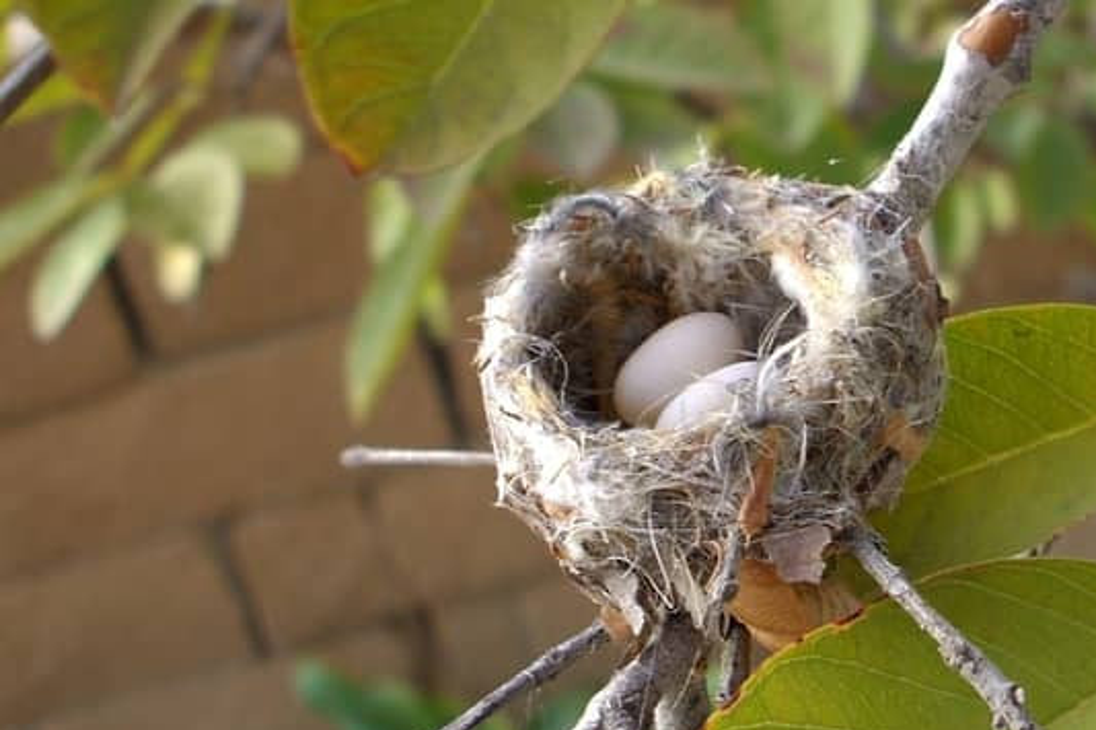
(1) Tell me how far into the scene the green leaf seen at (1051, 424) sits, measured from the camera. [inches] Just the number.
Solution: 8.9
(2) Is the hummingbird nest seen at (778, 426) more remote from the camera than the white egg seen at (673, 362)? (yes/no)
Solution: No.
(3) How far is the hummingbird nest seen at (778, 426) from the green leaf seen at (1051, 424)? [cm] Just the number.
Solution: 2.2
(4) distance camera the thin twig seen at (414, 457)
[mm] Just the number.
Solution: 229
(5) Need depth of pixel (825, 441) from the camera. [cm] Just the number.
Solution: 22.4
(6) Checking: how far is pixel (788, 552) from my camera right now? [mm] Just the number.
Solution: 211
